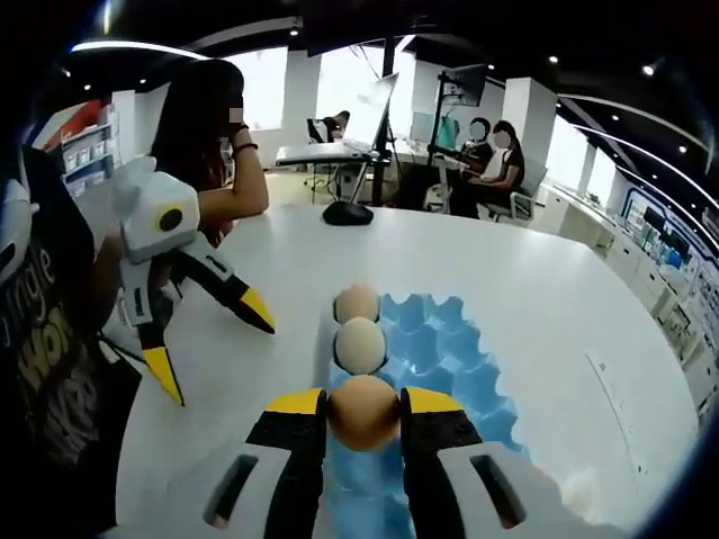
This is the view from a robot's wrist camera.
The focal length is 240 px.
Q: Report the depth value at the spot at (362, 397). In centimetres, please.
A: 10.0
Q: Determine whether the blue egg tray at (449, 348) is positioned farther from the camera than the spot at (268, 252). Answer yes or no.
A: No
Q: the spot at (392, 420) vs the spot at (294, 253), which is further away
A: spot at (294, 253)
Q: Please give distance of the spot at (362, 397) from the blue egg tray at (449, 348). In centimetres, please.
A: 13.0
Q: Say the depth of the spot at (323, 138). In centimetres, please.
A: 203.1
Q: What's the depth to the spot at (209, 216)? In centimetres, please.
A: 41.0
